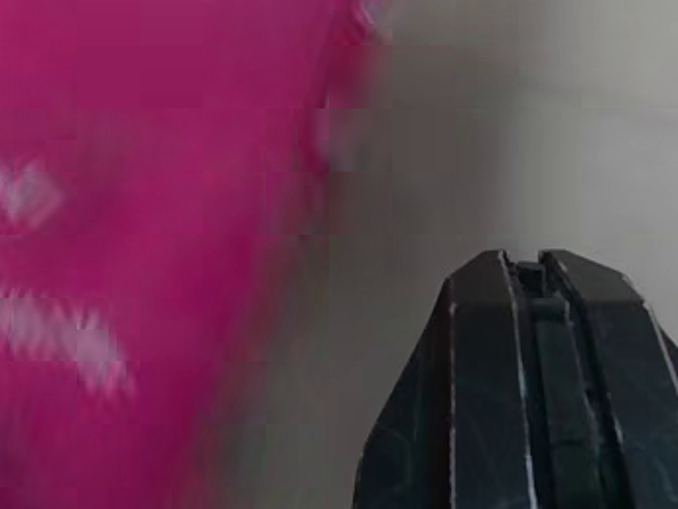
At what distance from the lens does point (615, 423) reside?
6.1cm

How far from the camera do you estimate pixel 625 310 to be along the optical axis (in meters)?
0.07

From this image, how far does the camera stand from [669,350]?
0.07 metres

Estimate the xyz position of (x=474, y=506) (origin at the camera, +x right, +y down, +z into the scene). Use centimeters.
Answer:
(1.0, 1.8, 5.7)

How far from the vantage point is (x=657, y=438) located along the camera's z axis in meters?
0.06

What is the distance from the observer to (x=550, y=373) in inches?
2.61

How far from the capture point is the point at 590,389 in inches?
2.57

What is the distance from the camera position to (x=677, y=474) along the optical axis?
5.7cm

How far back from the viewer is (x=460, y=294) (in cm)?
7.5

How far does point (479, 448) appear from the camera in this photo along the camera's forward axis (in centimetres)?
6.0
